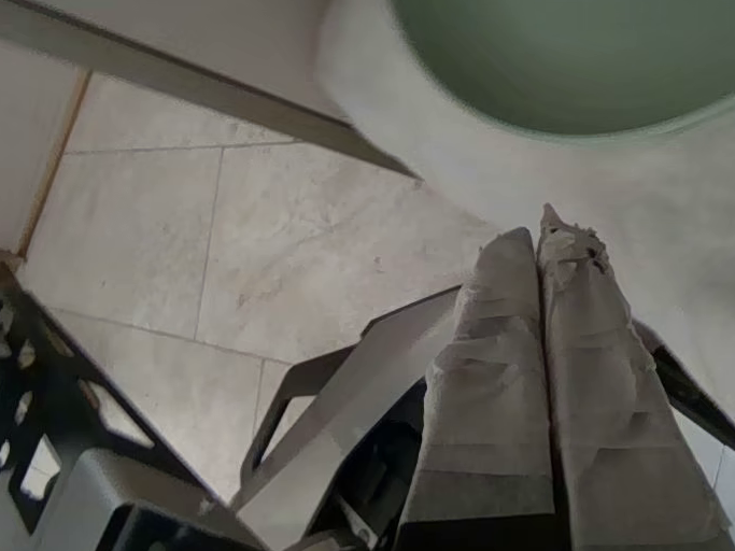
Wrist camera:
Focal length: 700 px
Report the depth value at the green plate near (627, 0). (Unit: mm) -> 215 millimetres
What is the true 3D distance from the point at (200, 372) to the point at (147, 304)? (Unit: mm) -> 211 millimetres
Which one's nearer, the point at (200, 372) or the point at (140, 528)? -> The point at (140, 528)
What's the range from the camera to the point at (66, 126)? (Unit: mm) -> 1609 millimetres
